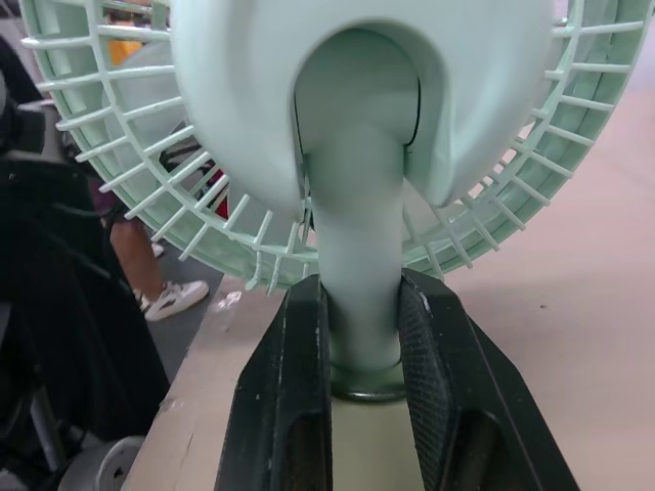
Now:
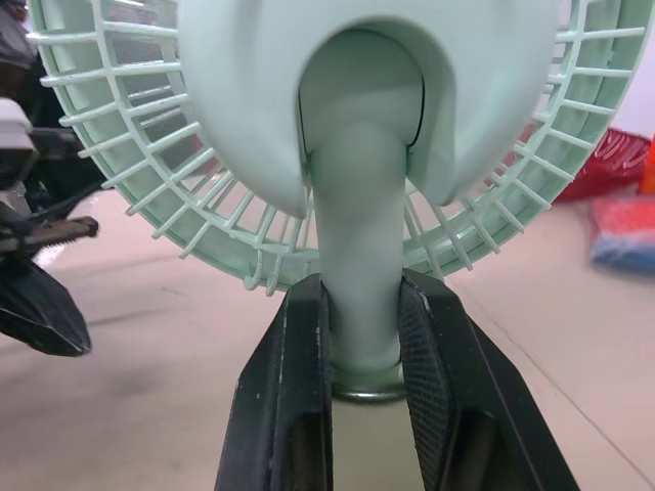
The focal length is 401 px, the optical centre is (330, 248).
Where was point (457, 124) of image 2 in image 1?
moved
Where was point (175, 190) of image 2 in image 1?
moved
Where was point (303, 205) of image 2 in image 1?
moved
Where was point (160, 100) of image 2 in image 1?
moved
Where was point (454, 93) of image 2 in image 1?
moved
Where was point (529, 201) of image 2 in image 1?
moved
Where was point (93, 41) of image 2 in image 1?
moved
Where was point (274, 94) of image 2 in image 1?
moved
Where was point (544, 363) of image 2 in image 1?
out of view
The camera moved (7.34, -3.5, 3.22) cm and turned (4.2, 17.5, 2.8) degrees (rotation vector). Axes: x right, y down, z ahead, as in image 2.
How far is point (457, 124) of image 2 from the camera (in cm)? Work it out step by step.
Same point in image 1: it moved, so can't triangulate
Estimated depth ≈ 6.0 cm
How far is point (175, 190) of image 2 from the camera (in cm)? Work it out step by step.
Same point in image 1: it moved, so can't triangulate
Estimated depth ≈ 10.1 cm
